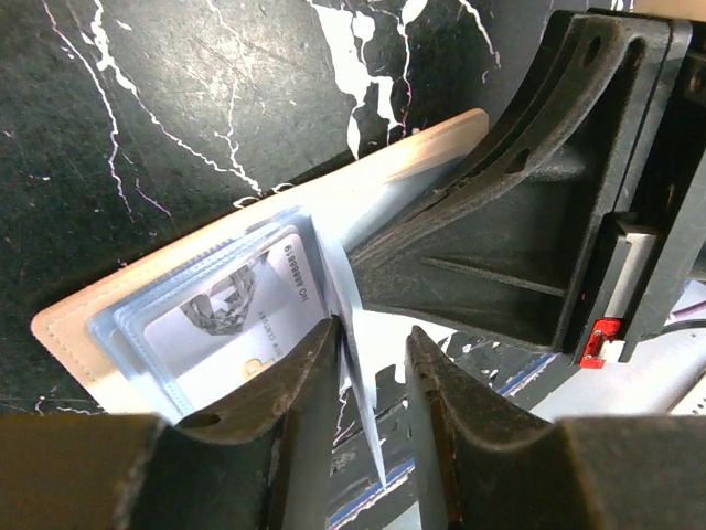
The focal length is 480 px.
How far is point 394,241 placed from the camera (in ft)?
0.515

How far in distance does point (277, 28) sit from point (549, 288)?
0.358 ft

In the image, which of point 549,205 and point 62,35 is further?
point 549,205

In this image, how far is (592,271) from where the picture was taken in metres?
0.136

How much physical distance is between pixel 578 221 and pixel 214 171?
0.107 meters

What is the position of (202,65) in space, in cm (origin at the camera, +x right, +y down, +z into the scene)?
(-3.8, -5.1, 12.4)

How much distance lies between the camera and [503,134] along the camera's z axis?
155 millimetres

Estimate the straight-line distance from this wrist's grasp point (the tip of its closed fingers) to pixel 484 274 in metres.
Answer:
0.040

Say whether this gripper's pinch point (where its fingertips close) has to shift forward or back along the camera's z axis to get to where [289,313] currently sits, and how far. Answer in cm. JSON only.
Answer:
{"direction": "forward", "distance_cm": 2.6}

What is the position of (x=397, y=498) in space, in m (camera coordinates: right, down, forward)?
(0.030, 0.156, 0.316)

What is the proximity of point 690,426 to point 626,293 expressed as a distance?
0.386 feet

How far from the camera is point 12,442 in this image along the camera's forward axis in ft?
0.110

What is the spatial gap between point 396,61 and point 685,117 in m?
0.085

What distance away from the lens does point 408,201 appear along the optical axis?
17.8 centimetres

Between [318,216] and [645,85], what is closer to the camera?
[645,85]

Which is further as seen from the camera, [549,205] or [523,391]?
[523,391]

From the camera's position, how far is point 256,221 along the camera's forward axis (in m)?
0.151

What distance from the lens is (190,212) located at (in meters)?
0.141

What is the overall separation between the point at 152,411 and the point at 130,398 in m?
0.011

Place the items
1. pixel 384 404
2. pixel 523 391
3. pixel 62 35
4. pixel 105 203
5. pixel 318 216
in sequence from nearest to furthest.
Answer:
pixel 62 35
pixel 105 203
pixel 318 216
pixel 384 404
pixel 523 391

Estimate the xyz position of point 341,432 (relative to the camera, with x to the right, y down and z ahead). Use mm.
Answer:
(-6, 84, 240)

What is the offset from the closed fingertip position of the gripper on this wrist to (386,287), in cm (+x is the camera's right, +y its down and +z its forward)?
(0.6, -1.1, 1.7)

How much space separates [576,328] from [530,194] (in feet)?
0.147

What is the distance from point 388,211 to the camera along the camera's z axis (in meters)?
0.175

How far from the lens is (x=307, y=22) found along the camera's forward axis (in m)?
0.132

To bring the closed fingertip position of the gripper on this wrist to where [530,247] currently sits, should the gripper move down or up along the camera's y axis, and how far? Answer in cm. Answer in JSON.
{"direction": "up", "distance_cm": 2.5}

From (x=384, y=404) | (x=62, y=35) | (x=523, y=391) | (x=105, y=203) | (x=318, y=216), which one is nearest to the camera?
(x=62, y=35)
